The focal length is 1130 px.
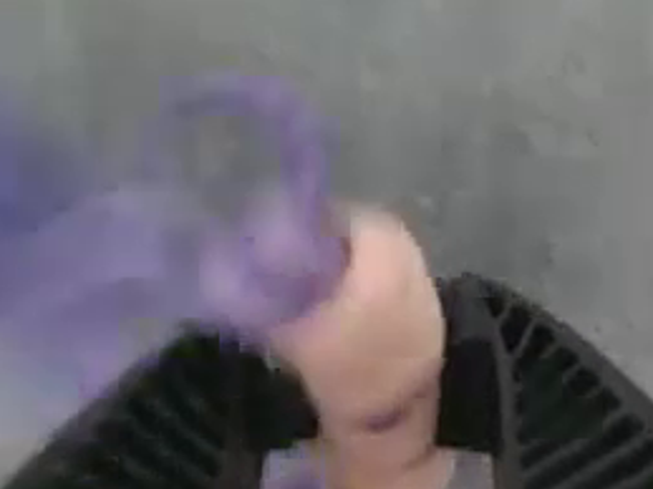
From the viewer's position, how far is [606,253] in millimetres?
301

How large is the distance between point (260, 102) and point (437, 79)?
50 mm

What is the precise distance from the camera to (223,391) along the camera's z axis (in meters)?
0.114

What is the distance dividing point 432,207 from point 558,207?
0.122 ft

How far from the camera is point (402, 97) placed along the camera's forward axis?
295mm

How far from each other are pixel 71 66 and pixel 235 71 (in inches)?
1.51

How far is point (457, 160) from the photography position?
29.4 cm

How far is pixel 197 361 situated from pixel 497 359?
1.17 inches

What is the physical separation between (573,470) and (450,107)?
20.6 cm

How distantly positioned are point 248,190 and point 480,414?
0.158 meters

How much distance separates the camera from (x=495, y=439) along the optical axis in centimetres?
11.4

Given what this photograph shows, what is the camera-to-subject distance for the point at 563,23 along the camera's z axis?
320mm

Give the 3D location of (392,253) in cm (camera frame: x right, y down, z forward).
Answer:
(0.6, 0.1, 11.3)

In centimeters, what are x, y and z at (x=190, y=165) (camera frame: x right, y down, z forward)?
(-3.1, -1.9, 27.0)

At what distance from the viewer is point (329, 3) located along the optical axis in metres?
0.296

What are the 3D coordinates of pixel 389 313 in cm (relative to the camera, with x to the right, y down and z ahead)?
(0.6, 0.7, 11.3)

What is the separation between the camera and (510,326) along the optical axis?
0.123 meters

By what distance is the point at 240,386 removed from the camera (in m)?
0.114
